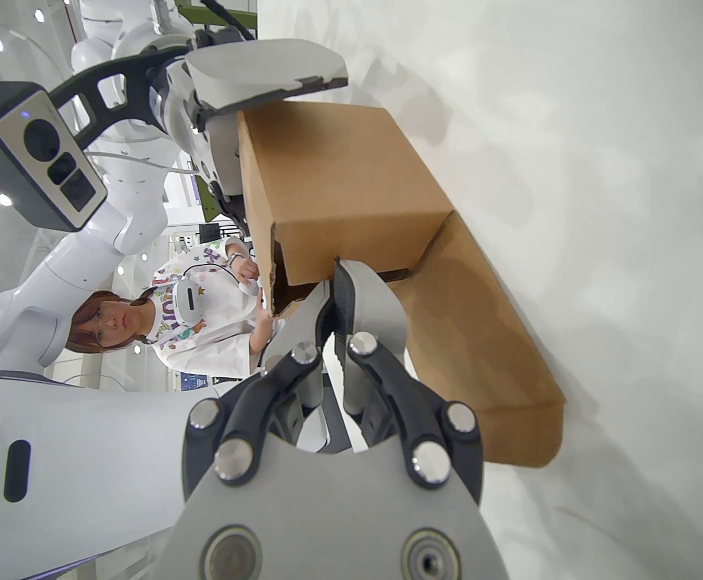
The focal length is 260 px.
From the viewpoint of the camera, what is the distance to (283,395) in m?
0.072

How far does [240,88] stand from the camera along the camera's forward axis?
0.302 feet

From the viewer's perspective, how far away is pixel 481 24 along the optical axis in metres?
0.083

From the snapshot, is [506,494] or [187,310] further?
[187,310]

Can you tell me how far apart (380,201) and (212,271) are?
94.0cm

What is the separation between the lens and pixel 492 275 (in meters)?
0.100

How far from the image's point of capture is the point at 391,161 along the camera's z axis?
121 millimetres

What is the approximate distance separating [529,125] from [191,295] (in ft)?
3.138

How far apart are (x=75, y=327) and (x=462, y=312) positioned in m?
0.980

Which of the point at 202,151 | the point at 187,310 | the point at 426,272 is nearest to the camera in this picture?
the point at 426,272

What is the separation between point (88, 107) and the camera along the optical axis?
0.142 m

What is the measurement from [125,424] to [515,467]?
0.495 meters

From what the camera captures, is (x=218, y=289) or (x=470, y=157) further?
(x=218, y=289)

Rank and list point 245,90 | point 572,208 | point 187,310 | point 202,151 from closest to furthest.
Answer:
1. point 572,208
2. point 245,90
3. point 202,151
4. point 187,310

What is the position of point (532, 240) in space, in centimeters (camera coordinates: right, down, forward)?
(6.1, -1.0, 8.3)

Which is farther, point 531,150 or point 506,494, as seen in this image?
point 506,494

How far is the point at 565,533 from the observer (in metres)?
0.082

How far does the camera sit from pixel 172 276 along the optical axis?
88.8 centimetres

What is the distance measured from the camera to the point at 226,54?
10.3cm

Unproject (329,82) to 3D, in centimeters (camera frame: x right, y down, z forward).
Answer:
(-0.7, -7.5, 10.1)

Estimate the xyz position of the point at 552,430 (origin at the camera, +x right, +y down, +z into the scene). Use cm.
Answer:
(7.2, 5.5, 8.5)

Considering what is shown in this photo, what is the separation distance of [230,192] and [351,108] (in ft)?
0.307

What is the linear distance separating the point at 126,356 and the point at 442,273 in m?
5.252
